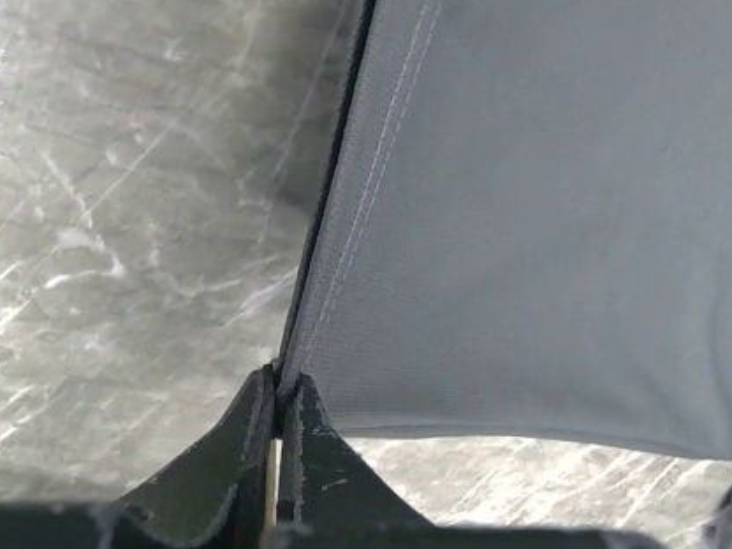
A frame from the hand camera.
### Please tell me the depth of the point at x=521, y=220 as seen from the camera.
257 mm

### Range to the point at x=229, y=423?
110 mm

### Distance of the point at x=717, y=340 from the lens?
342 mm

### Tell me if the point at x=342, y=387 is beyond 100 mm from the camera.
Yep

